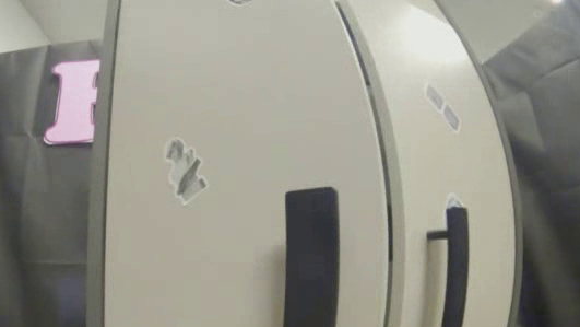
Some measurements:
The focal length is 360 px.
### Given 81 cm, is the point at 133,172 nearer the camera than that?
Yes.

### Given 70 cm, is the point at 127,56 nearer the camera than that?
Yes.

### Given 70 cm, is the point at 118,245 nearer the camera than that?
Yes.

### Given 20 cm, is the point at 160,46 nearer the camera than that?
No.

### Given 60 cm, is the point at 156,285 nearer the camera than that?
Yes.

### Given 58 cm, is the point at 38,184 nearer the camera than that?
No.

